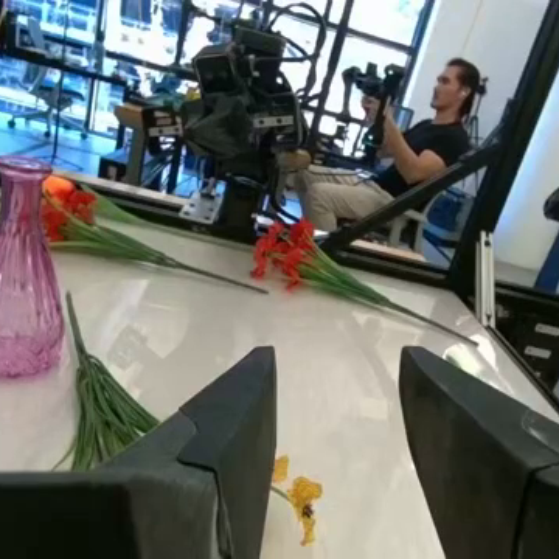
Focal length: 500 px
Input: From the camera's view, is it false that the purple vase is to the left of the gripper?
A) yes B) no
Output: B)
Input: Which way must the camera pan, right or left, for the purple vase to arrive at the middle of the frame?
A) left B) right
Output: A)
